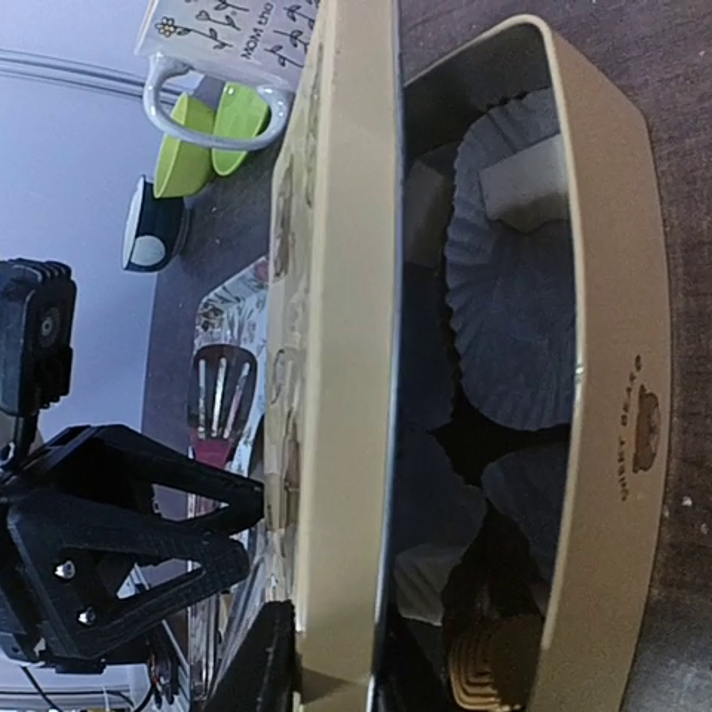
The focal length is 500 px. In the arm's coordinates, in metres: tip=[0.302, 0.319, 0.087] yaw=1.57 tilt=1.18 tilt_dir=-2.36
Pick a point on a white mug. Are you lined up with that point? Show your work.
White mug: at (249, 43)
Going straight down, the gripper lands at: (518, 582)
Error right in the picture ≈ -0.076 m
Error up in the picture ≈ 0.252 m
Picture right, in the arm's axes = (cos(yaw), sin(yaw)) = (cos(1.57), sin(1.57)) = (0.001, 1.000)
Picture up, in the arm's axes = (-sin(yaw), cos(yaw)) = (-1.000, 0.001)
Move = error right × picture right + error up × picture up = -0.076 × (0.001, 1.000) + 0.252 × (-1.000, 0.001) = (-0.252, -0.076) m
Target = tip + move = (0.302, 0.319) + (-0.252, -0.076) = (0.050, 0.243) m
Length of the move = √((-0.252)² + (-0.076)²) = 0.263 m
Lined up (within 0.02 m)? 0.263 ≥ 0.02, so no
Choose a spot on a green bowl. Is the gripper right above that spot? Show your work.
Green bowl: at (184, 166)
Going straight down, the gripper lands at: (518, 582)
Error right in the picture ≈ -0.291 m
Error up in the picture ≈ 0.326 m
Picture right, in the arm's axes = (cos(yaw), sin(yaw)) = (cos(1.57), sin(1.57)) = (0.001, 1.000)
Picture up, in the arm's axes = (-sin(yaw), cos(yaw)) = (-1.000, 0.001)
Move = error right × picture right + error up × picture up = -0.291 × (0.001, 1.000) + 0.326 × (-1.000, 0.001) = (-0.326, -0.291) m
Target = tip + move = (0.302, 0.319) + (-0.326, -0.291) = (-0.024, 0.028) m
Length of the move = √((-0.326)² + (-0.291)²) = 0.437 m
Lined up (within 0.02 m)? 0.437 ≥ 0.02, so no
